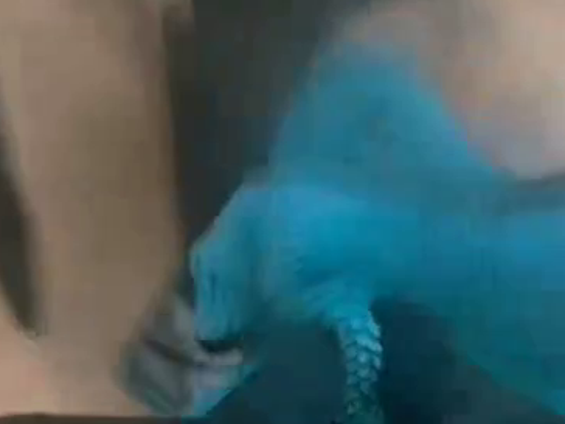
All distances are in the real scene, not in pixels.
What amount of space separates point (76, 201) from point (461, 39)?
13.4 centimetres

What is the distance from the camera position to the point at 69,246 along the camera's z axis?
0.13 meters

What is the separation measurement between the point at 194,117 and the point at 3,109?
0.05 m

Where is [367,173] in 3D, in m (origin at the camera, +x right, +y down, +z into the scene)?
(0.025, -0.011, 0.148)

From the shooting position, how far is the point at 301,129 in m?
0.15

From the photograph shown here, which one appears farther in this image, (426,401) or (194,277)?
(194,277)

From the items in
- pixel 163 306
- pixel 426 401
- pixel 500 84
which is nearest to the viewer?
pixel 426 401

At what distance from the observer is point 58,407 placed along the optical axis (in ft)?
0.37

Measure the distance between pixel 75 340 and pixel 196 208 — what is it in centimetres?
4.5

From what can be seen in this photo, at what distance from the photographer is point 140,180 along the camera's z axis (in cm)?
14.0

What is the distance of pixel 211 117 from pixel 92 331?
0.219 feet

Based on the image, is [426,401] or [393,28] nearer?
[426,401]

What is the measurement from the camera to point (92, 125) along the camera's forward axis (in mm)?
144

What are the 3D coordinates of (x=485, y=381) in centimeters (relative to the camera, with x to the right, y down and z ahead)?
(2.7, 2.3, 6.7)

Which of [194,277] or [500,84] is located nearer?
[194,277]

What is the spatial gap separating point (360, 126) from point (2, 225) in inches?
3.91

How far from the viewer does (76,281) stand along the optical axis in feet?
0.42

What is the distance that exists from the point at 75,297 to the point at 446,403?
0.10 meters

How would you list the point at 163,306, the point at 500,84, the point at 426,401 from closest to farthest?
the point at 426,401 < the point at 163,306 < the point at 500,84

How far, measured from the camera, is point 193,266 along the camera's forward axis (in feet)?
0.42

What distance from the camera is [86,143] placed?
0.464 feet

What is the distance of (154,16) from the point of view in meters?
0.16

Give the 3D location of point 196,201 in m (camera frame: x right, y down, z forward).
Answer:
(-0.023, -0.003, 0.139)
